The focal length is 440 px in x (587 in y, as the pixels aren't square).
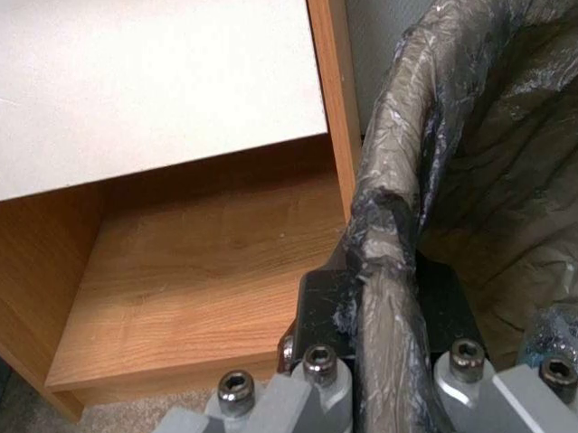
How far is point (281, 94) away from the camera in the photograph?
0.303m

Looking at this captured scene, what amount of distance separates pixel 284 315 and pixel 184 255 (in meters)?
0.159

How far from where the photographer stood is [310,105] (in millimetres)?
304

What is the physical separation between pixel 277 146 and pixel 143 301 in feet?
0.772

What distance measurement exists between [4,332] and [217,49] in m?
0.366

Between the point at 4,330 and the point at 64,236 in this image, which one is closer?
the point at 4,330

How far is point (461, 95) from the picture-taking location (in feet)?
0.450

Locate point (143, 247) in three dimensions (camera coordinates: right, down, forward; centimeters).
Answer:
(-18.8, 3.0, 60.1)

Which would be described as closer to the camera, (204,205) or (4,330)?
(4,330)

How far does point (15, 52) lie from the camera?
0.977 feet

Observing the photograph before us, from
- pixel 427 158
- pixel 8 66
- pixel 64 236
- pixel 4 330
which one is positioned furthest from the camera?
pixel 64 236

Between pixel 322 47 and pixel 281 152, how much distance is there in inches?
13.96

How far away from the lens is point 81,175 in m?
0.350

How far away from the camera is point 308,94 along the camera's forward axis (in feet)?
0.984

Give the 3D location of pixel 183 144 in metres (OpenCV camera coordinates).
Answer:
(-0.075, -0.039, 0.328)

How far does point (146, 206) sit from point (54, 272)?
129 mm

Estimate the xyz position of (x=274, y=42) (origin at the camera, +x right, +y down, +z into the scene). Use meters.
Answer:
(-0.008, -0.083, 0.283)

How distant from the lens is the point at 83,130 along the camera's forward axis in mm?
328

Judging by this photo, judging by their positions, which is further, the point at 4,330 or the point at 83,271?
the point at 83,271

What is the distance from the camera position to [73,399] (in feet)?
1.832

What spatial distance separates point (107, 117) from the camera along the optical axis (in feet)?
1.053

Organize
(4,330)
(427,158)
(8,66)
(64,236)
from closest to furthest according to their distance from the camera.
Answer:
(427,158)
(8,66)
(4,330)
(64,236)

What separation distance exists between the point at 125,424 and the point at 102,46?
36.6cm
